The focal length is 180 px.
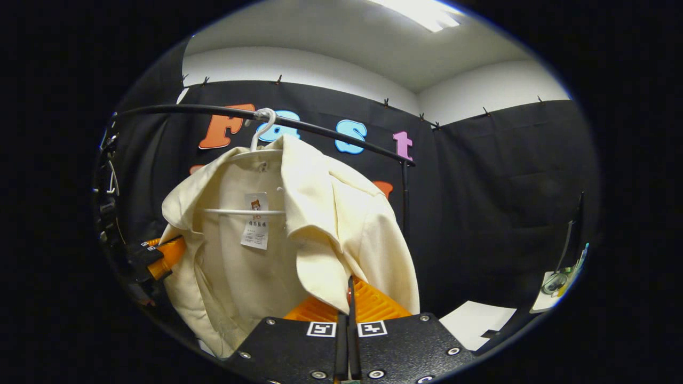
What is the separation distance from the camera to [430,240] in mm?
1069

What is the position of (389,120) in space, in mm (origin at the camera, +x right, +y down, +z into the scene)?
(338, -621, 1090)

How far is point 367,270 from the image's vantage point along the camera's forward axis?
0.470ft

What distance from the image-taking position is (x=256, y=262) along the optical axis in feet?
0.708

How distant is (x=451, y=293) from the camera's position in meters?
0.893

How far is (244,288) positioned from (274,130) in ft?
2.774

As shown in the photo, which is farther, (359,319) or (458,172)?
(458,172)

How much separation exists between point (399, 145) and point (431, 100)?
189.9 centimetres

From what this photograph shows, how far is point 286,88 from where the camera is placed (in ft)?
2.834

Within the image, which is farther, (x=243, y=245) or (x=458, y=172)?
(x=458, y=172)

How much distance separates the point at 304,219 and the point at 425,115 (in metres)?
2.783

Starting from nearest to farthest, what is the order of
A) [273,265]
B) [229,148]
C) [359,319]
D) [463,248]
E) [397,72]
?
[359,319], [273,265], [229,148], [463,248], [397,72]

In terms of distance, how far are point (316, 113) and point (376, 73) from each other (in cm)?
215.7

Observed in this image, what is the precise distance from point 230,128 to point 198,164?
0.270 metres

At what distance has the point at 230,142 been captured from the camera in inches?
27.51

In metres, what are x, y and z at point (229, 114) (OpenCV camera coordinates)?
(-0.195, -0.160, 0.215)

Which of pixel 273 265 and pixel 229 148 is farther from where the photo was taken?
pixel 229 148

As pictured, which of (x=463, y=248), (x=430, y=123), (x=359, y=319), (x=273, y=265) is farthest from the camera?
(x=430, y=123)

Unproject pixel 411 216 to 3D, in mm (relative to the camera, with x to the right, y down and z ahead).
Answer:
(444, 147, 1026)

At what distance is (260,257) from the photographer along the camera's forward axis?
0.218m

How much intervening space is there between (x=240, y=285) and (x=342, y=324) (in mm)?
223

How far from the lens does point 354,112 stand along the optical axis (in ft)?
3.247

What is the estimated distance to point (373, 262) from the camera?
0.147 meters
